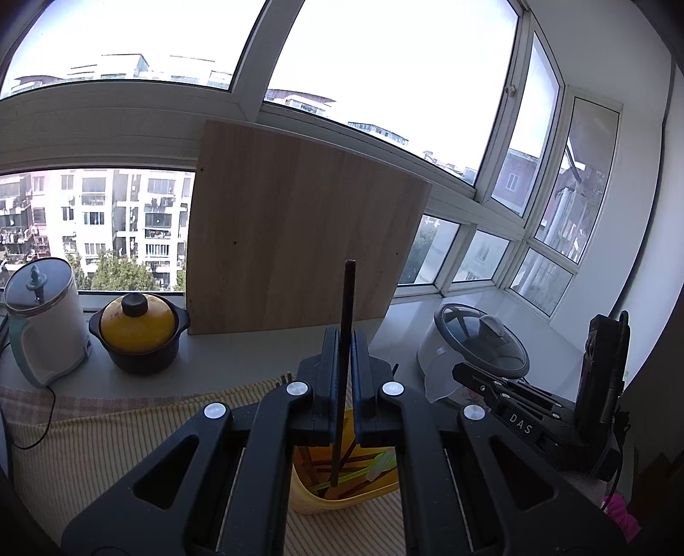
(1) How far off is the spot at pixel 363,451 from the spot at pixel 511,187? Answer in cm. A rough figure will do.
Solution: 133 cm
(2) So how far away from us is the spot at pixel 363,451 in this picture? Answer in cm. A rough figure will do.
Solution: 28 cm
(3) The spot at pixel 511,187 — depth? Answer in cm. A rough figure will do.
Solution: 109 cm
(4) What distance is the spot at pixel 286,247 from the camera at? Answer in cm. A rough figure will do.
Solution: 51 cm
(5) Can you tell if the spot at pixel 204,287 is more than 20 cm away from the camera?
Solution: Yes
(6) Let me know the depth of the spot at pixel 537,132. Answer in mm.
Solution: 1017 mm
